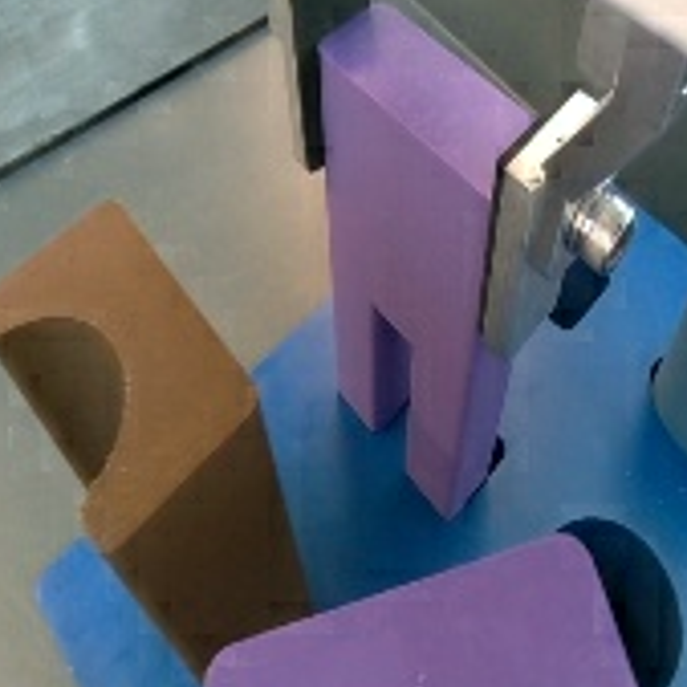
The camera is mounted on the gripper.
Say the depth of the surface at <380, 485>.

around 20.2 cm

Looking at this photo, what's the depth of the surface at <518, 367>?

around 21.7 cm

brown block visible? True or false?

true

